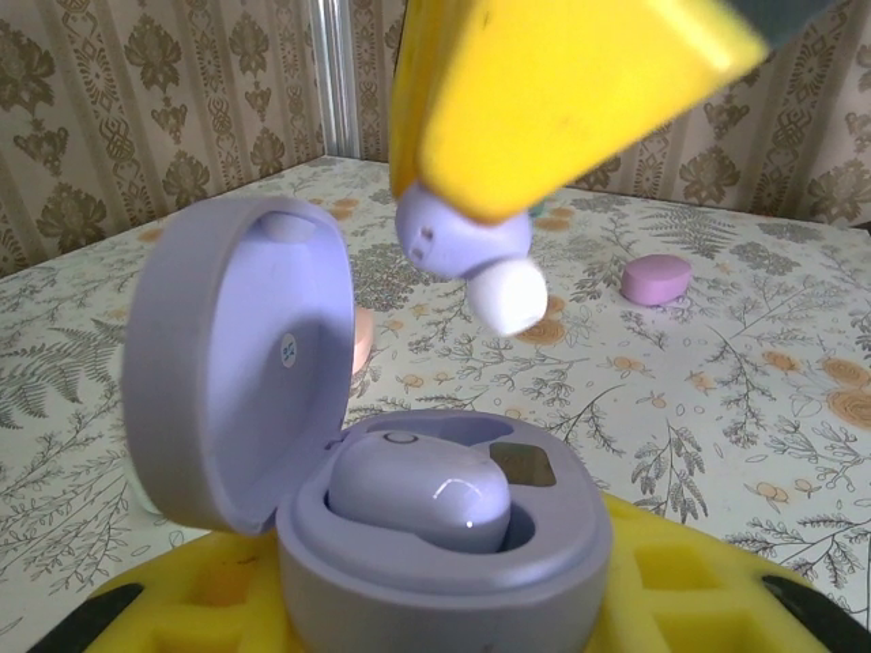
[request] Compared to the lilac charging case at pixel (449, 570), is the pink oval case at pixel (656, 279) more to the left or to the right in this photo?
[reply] right
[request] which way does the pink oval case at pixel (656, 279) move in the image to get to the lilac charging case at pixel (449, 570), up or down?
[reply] down
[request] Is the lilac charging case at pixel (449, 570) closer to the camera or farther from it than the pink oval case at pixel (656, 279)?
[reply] closer
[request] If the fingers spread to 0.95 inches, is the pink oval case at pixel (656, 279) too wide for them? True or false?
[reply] true
